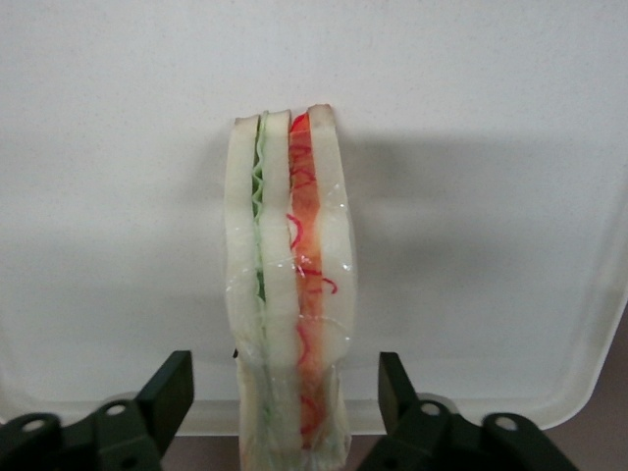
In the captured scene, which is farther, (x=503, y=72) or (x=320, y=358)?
(x=503, y=72)

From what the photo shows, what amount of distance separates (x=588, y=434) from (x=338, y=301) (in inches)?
9.82

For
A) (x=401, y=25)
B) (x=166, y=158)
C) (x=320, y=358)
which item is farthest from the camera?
(x=166, y=158)

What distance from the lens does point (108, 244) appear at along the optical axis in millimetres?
205

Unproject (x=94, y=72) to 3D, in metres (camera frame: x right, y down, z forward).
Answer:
(-0.101, -0.077, 0.172)

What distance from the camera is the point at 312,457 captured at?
0.412ft

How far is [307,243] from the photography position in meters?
0.149

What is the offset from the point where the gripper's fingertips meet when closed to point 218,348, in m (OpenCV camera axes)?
(-0.048, 0.014, 0.069)

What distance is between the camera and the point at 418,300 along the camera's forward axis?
0.727 ft

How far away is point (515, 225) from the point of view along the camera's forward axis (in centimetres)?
20.5

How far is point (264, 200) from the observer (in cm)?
15.9

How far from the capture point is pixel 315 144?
0.558ft

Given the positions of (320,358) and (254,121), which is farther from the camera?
(254,121)

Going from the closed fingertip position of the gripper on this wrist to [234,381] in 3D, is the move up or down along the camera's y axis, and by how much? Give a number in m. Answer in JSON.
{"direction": "down", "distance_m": 0.037}

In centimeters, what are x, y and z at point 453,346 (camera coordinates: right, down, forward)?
(8.5, 6.6, 23.5)

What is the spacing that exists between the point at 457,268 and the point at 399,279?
0.108ft

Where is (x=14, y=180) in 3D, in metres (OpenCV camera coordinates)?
(-0.152, -0.031, 0.190)

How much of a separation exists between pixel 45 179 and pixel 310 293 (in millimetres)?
152

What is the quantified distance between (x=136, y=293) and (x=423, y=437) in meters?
0.178

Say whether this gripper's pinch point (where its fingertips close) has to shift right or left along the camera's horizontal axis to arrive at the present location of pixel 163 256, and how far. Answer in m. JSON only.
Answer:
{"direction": "left", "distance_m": 0.072}

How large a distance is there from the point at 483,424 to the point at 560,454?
0.019 metres

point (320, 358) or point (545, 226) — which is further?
point (545, 226)

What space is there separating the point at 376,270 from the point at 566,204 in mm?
106

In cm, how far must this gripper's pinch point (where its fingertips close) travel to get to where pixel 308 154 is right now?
9.1

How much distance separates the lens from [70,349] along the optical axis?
0.230 metres

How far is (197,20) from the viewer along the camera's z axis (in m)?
0.165

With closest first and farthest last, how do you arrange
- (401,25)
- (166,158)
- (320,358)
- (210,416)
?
1. (320,358)
2. (401,25)
3. (166,158)
4. (210,416)
